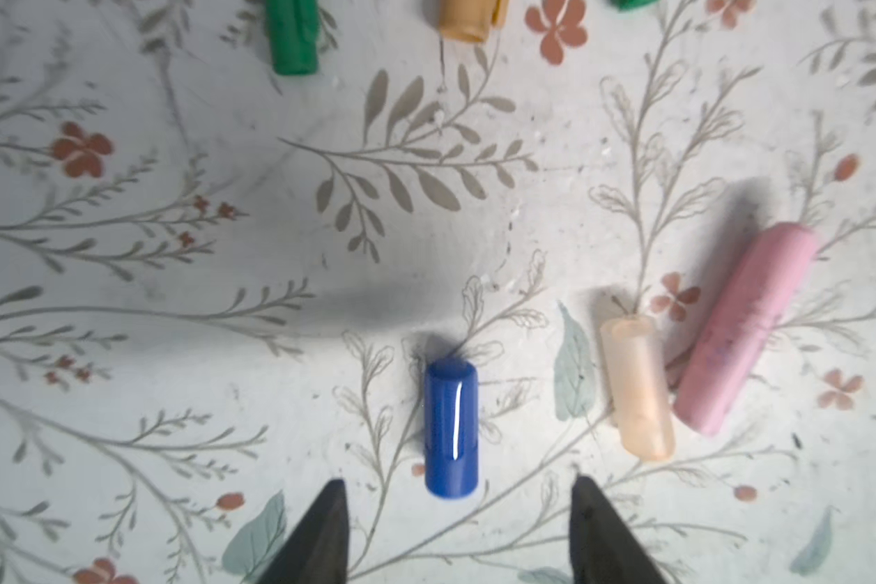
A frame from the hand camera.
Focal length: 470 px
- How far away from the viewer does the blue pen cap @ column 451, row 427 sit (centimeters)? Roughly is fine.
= 13
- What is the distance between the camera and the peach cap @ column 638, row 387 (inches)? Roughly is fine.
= 5
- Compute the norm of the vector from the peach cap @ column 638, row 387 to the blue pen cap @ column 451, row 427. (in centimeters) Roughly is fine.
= 5
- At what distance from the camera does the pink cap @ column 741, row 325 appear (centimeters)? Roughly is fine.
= 12
